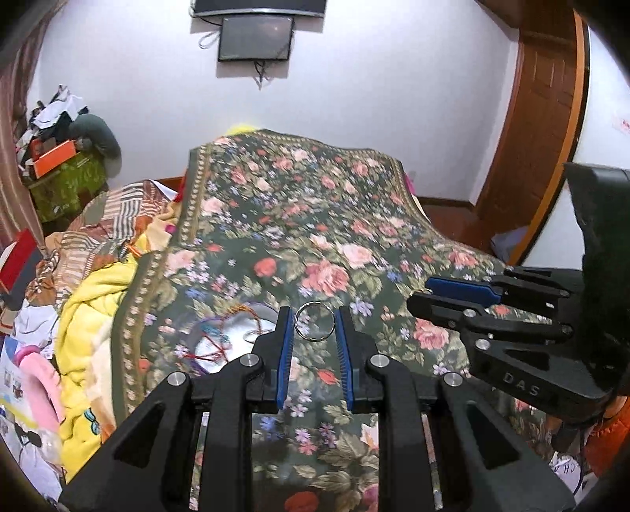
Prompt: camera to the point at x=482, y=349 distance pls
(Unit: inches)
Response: 3.2 inches.

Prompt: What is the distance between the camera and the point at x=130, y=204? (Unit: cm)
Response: 72.3 centimetres.

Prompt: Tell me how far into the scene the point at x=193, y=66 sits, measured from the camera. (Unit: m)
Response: 0.923 metres.

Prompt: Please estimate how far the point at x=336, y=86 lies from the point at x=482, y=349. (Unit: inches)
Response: 60.8 inches.

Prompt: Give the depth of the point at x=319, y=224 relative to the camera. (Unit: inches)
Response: 17.8 inches.

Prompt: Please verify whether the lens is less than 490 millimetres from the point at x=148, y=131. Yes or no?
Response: No.

